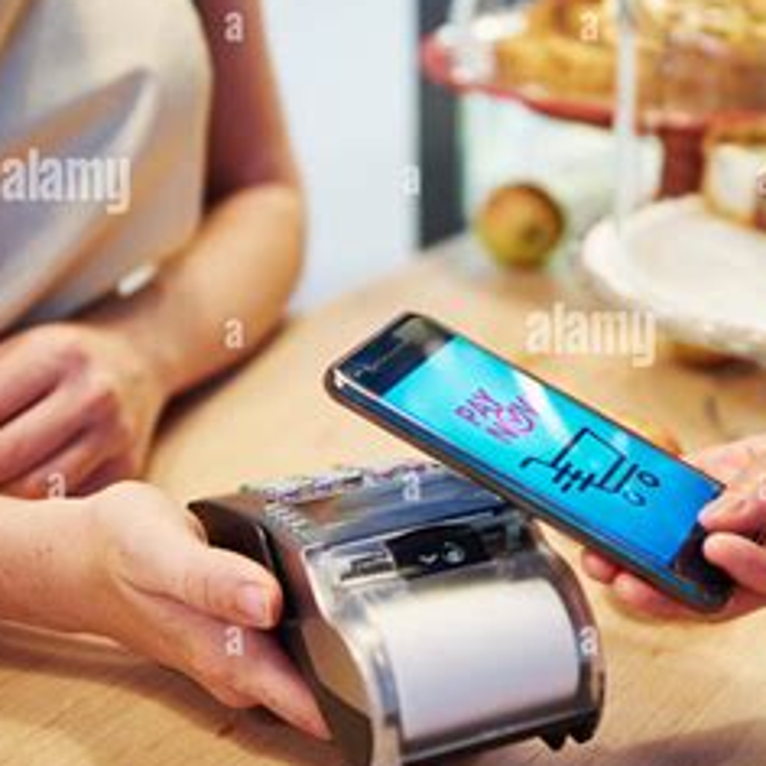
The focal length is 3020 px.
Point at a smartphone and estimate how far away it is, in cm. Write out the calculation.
Location: (537, 452)
Edge pixels: (358, 345), (731, 582)
Size in the image = sqrt((731 - 358)**2 + (582 - 345)**2) = 442 px
Actual size ~ 16.2 cm
Depth = focal length * actual size / size in the image = 3020 * 16.2 / 442 = 110.7 cm
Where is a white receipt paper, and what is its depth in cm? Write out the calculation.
Location: (478, 654)
Edge pixels: (394, 670), (572, 634)
Size in the image = sqrt((572 - 394)**2 + (670 - 634)**2) = 182 px
Actual size ~ 6.3 cm
Depth = focal length * actual size / size in the image = 3020 * 6.3 / 182 = 104.5 cm
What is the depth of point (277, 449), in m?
1.345
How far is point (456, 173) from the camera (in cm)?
185.6
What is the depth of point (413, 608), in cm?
105.2
